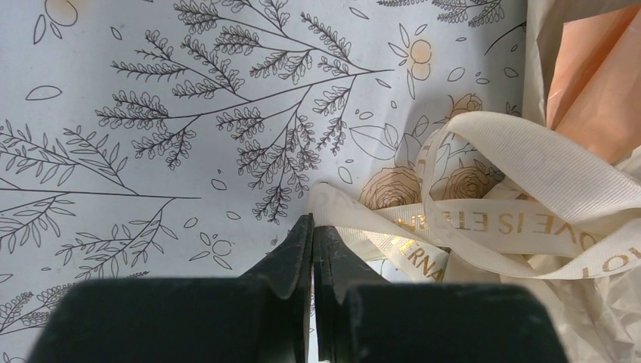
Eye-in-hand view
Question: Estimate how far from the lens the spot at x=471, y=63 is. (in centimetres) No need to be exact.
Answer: Close to 15cm.

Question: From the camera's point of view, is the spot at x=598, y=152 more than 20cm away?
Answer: No

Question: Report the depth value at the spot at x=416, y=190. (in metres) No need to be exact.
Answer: Roughly 0.16m.

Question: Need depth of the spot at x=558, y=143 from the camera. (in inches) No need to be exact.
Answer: Approximately 5in.

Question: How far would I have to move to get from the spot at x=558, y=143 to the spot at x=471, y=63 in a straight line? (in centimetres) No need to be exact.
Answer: Just about 6cm.

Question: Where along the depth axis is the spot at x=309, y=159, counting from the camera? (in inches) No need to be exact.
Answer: That's 6in.

